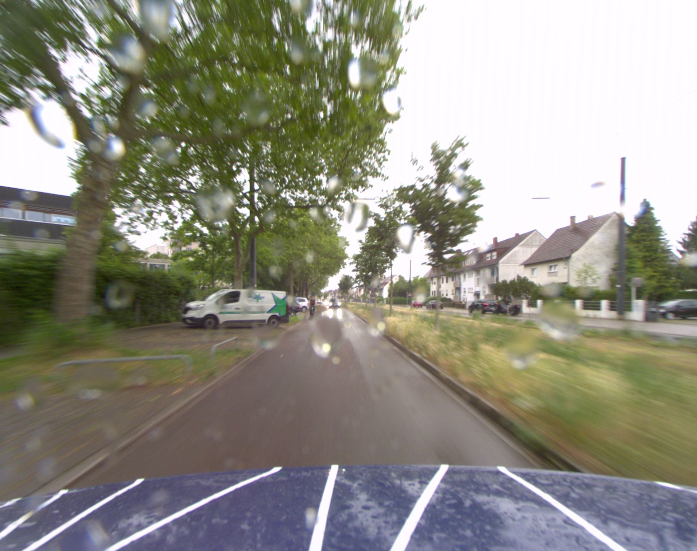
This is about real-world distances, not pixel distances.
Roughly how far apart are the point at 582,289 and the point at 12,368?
3528cm

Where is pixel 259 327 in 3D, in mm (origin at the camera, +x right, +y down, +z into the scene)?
(-4890, 2826, 17304)

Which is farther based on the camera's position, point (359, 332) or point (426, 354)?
point (359, 332)

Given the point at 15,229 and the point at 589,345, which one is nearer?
the point at 589,345

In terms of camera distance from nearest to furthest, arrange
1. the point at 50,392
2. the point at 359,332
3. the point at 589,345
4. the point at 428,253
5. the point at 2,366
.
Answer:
the point at 50,392
the point at 2,366
the point at 428,253
the point at 589,345
the point at 359,332

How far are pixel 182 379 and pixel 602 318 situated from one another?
29423 millimetres

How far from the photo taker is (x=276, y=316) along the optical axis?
52.9 ft

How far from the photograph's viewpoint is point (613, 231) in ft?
118

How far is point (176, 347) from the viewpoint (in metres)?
10.00

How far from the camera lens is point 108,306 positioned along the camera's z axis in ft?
40.4

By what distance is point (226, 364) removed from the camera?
7799 mm

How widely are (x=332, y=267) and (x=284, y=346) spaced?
120ft

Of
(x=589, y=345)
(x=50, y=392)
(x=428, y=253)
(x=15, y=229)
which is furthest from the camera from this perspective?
(x=15, y=229)

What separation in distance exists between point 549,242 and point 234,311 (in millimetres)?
43337

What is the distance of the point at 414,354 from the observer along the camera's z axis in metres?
8.74

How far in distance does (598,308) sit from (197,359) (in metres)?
29.4

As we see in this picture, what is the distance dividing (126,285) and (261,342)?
6.60 metres

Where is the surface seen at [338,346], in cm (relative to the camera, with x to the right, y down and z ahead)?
(-37, 244, 1094)

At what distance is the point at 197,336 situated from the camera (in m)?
12.6

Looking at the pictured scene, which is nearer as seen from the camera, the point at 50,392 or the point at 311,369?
the point at 50,392

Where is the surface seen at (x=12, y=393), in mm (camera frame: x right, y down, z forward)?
(-5265, 1839, 4714)

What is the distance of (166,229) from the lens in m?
17.8

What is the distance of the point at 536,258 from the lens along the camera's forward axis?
43608 mm
